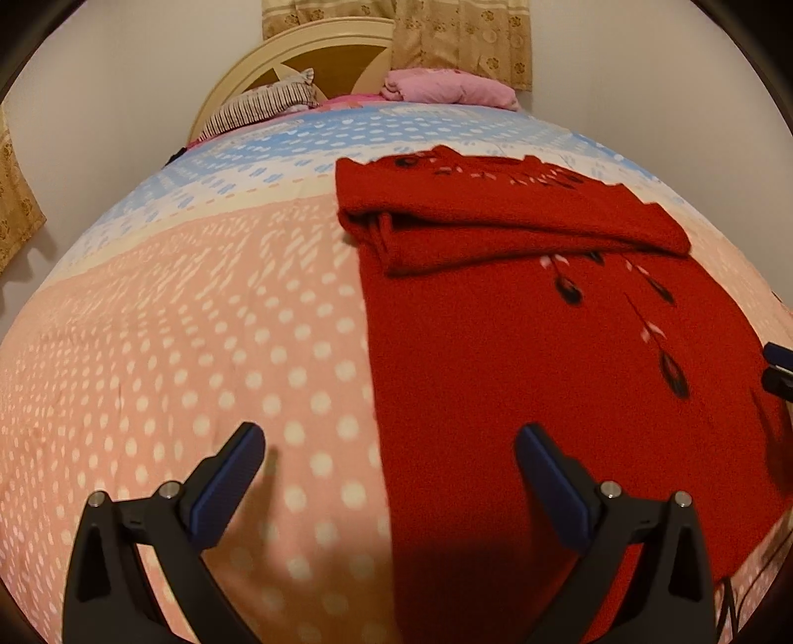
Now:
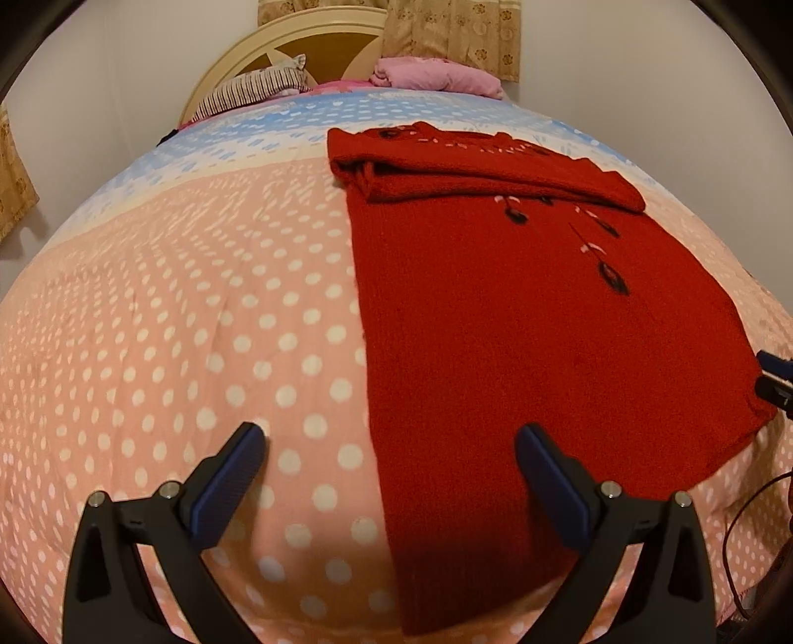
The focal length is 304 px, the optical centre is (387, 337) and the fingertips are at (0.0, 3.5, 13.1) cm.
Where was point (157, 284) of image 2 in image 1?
[143, 377]
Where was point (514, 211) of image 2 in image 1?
[566, 283]
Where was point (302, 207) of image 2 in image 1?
[305, 276]
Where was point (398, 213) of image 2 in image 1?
[424, 293]
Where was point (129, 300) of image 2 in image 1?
[115, 392]
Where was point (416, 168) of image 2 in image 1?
[442, 220]
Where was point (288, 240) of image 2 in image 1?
[288, 332]
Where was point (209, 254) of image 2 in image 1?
[197, 343]
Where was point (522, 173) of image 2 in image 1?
[566, 219]
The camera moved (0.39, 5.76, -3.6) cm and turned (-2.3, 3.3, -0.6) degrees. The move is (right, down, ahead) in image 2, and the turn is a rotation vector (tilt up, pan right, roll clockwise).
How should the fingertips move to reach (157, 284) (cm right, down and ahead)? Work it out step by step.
Match in image 1: (143, 377)
Lens distortion: too large to triangulate
Estimated depth ≈ 17.2 cm
Right of the camera ≈ -16.7 cm
Down from the camera ≈ -3.9 cm
From the fingertips = (right, down, depth) − fingertips = (-16.7, -3.9, 17.2) − (0.0, 3.5, 13.1) = (-16.7, -7.4, 4.1) cm
Would the fingertips close on that exact spot? no
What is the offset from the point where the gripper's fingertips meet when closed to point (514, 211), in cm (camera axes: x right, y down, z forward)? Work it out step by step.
Match in image 1: (566, 283)
Lens distortion: too large to triangulate
Estimated depth ≈ 20.7 cm
Right of the camera ≈ 10.0 cm
Down from the camera ≈ -9.9 cm
From the fingertips = (right, down, depth) − fingertips = (10.0, -9.9, 20.7) − (0.0, 3.5, 13.1) = (10.0, -13.4, 7.6) cm
Would the fingertips close on that exact spot? no
